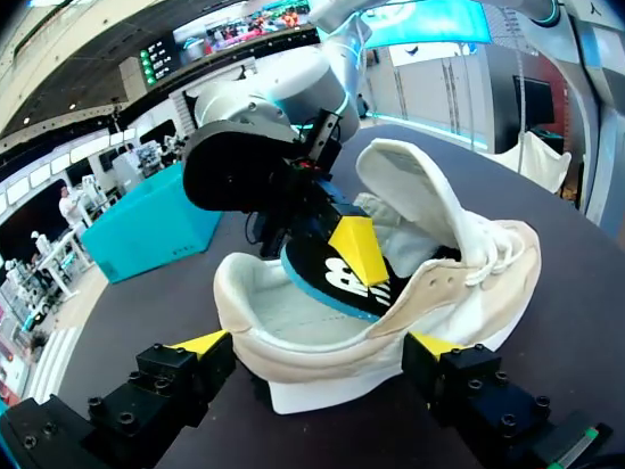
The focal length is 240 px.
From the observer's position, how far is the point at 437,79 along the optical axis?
2.907 m

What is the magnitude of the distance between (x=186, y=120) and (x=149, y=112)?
1.336m

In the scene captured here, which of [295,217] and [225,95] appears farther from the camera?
[225,95]

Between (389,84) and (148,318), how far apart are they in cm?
574.1

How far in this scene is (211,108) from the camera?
0.802ft

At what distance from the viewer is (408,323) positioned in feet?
0.371

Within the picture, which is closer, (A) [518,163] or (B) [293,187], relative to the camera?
(B) [293,187]

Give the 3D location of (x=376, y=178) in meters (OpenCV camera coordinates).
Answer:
(0.040, -0.036, 0.146)

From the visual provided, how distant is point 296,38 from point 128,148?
6.014m

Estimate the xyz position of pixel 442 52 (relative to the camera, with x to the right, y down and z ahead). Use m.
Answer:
(1.864, -2.701, 2.392)

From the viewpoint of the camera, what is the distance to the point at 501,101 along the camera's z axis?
3.868 ft

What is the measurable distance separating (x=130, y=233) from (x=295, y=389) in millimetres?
413

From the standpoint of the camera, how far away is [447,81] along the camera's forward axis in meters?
2.697

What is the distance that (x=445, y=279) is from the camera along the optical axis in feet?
0.358

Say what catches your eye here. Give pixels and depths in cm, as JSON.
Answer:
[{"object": "insole", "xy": [323, 278], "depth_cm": 12.0}]

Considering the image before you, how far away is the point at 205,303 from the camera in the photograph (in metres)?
0.290

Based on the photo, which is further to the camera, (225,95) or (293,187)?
(225,95)

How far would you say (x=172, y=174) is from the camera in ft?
2.146
